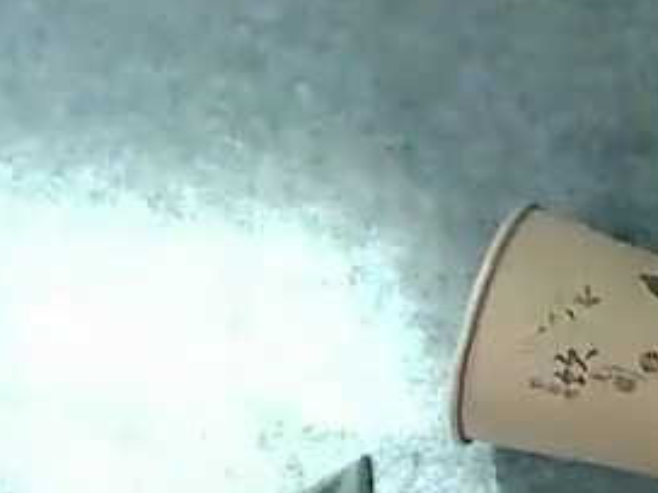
depth check: pixel (269,194) vs pixel (552,276), which is farther
Pixel (269,194) is further.
Please report the distance between the lens and pixel (141,254). Measure in millimetres.
Approximately 388 mm.
What's the depth of pixel (64,269) in this frame? Measure in millimetres.
395 mm, roughly.
How far off is pixel (247,424) from whoever took this picture? Measure in millimetres.
About 362 mm from the camera.
Work out how far pixel (339,192) is from the camera's viewpoint. Measure in millimetres.
It's roughly 369 mm from the lens.
